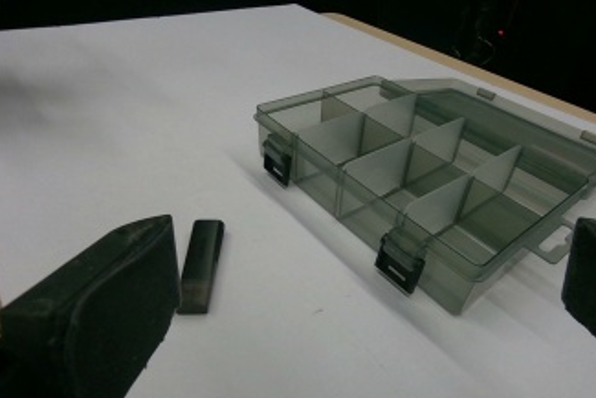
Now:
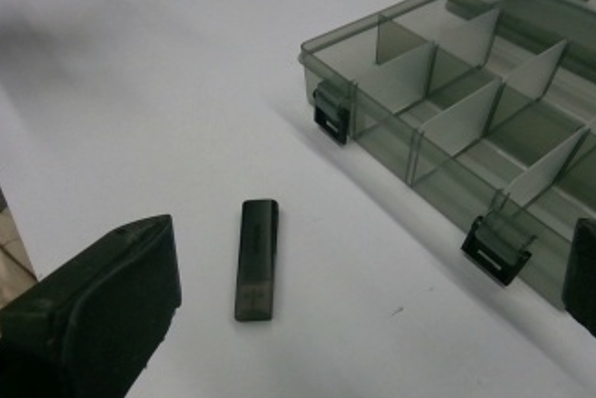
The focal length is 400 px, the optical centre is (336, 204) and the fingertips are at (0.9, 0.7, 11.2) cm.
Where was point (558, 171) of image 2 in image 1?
[456, 211]
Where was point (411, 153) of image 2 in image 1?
[338, 188]
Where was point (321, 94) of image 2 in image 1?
[269, 143]
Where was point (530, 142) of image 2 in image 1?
[431, 187]
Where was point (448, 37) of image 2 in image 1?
[375, 110]
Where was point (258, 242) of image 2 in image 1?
[202, 251]
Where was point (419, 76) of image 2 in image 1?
[352, 137]
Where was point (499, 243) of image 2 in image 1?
[400, 253]
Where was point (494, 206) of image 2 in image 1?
[397, 224]
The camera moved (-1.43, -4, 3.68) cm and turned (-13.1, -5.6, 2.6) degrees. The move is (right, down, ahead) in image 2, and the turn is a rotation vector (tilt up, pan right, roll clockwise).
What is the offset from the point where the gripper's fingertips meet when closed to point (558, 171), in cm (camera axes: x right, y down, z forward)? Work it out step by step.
Match in image 1: (456, 211)
Lens distortion: small
Corrected for the turn = (456, 211) rotated by (13.1, 5.6, -2.6) degrees = (502, 110)
Shift in y = 110 - 171 = -61 px
Pixels from centre = 110 - 204 = -94 px
Depth = (focal length · move down - pixels from centre · move ahead) / shift = (400 · (-4) - (-94) · 3.68) / (-61) = (-1600 - (-345.92)) / (-61) = -1254.08 / (-61) = 20.6 cm
Right of the camera = (x - centre x) · depth / focal length = (558 - 336) · 20.6 / 400 = 11.4 cm
Down from the camera = (y - centre y) · depth / focal length = (171 - 204) · 20.6 / 400 = -1.7 cm
Offset = (right, down, depth) - fingertips = (11.4, -1.7, 20.6) - (0.9, 0.7, 11.2) = (10.5, -2.4, 9.4) cm
Between the fingers? no
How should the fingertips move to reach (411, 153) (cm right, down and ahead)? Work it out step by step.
Match in image 1: (338, 188)
Lens distortion: small
Corrected for the turn = (338, 188) rotated by (13.1, 5.6, -2.6) degrees = (375, 93)
Shift in y = 93 - 153 = -60 px
Pixels from centre = 93 - 204 = -111 px
Depth = (focal length · move down - pixels from centre · move ahead) / shift = (400 · (-4) - (-111) · 3.68) / (-60) = (-1600 - (-408.48)) / (-60) = -1191.52 / (-60) = 19.9 cm
Right of the camera = (x - centre x) · depth / focal length = (411 - 336) · 19.9 / 400 = 3.7 cm
Down from the camera = (y - centre y) · depth / focal length = (153 - 204) · 19.9 / 400 = -2.5 cm
Offset = (right, down, depth) - fingertips = (3.7, -2.5, 19.9) - (0.9, 0.7, 11.2) = (2.8, -3.2, 8.7) cm
Between the fingers? no
